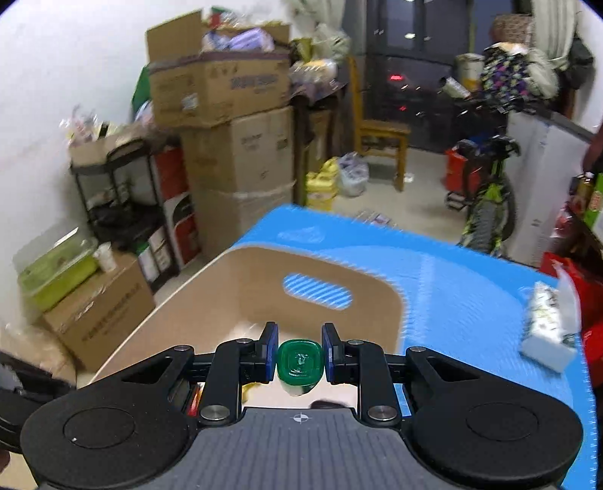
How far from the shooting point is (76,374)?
0.660 m

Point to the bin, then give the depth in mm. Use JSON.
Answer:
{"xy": [211, 287], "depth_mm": 294}

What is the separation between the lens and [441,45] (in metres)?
2.058

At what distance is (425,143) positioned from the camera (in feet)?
9.061

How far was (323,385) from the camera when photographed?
11.35 inches

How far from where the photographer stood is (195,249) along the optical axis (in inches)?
47.05

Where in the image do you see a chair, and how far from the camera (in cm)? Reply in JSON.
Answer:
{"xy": [382, 132], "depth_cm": 170.5}

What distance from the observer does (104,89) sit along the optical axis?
86.8 cm

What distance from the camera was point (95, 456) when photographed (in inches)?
1.25

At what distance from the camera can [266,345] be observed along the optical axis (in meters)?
0.100

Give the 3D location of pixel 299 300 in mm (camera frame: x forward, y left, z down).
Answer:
(325, 2, 64)

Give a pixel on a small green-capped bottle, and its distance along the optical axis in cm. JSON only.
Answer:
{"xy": [300, 361], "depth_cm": 11.1}

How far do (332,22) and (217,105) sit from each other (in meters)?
1.233

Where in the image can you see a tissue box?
(549,325)

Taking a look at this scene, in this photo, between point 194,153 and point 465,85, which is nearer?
point 194,153

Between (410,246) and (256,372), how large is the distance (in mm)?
487

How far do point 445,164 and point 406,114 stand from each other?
703 millimetres

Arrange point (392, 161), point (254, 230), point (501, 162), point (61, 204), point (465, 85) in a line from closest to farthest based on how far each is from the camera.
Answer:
point (254, 230)
point (501, 162)
point (61, 204)
point (465, 85)
point (392, 161)

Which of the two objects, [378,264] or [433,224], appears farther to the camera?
[433,224]

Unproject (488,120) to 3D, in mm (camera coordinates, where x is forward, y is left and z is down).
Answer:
(1015, -857, -595)

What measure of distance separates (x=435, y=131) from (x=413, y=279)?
2.832 metres
